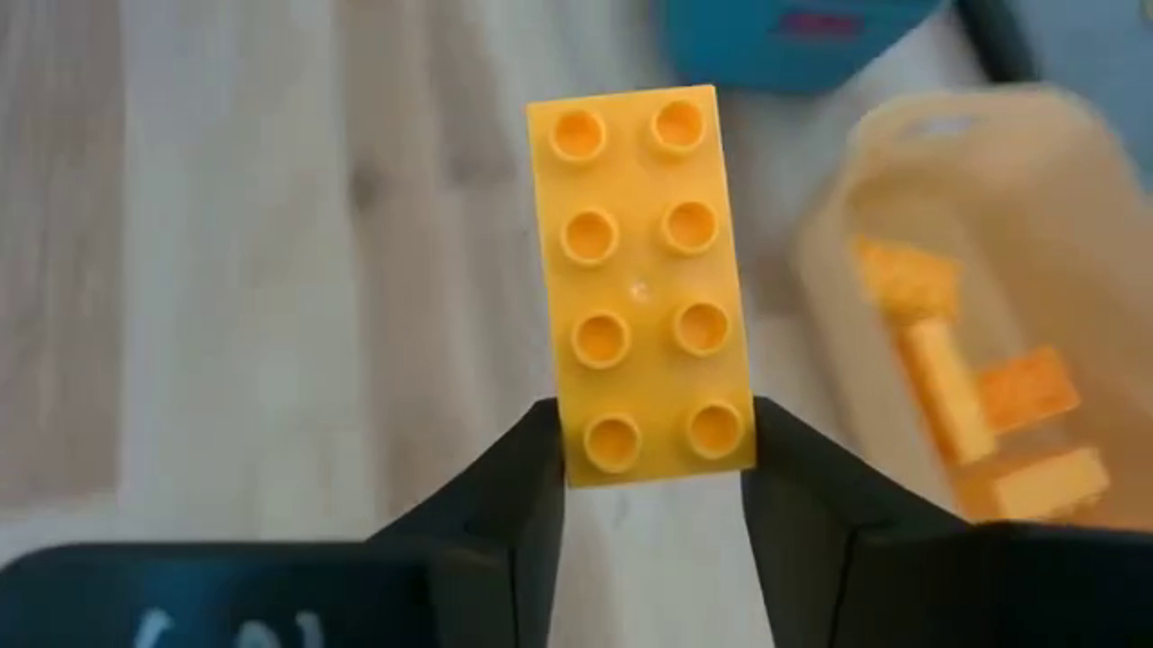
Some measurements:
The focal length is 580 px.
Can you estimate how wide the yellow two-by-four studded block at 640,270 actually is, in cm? Close to 3.0 cm.
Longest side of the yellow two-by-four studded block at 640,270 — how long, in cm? It measures roughly 6.2 cm.
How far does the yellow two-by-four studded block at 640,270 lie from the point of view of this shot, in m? Its depth is about 0.093 m.
